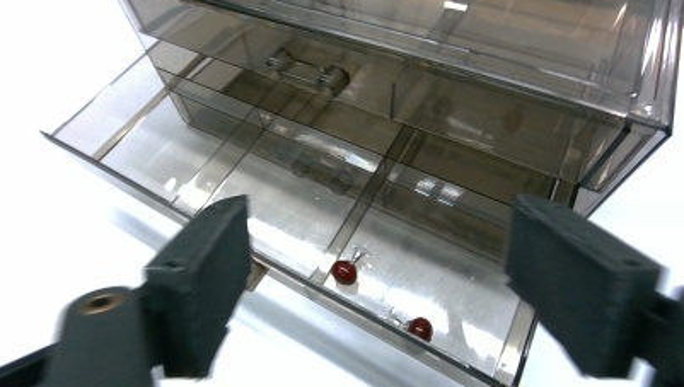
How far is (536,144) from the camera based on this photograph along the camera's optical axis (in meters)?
0.123

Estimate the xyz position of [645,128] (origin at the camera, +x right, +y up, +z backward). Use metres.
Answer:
(0.083, 0.018, -0.100)

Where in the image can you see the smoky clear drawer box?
[461,46]

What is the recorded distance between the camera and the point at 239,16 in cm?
14.9

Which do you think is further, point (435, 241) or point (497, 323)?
point (435, 241)

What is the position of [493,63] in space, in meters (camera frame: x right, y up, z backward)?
(0.049, 0.042, -0.118)

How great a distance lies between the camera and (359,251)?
19.7 centimetres

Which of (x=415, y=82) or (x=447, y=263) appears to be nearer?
(x=415, y=82)

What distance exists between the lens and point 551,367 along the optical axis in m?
0.160

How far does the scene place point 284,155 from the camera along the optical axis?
228mm

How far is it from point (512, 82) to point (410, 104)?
1.48 inches

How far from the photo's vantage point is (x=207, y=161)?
23.9cm

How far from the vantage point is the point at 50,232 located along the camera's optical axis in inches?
8.45

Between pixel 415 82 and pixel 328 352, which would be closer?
pixel 415 82

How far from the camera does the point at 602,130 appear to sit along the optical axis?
107mm

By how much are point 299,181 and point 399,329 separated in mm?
128

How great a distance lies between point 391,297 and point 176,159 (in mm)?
162

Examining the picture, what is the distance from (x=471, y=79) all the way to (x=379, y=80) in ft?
0.113
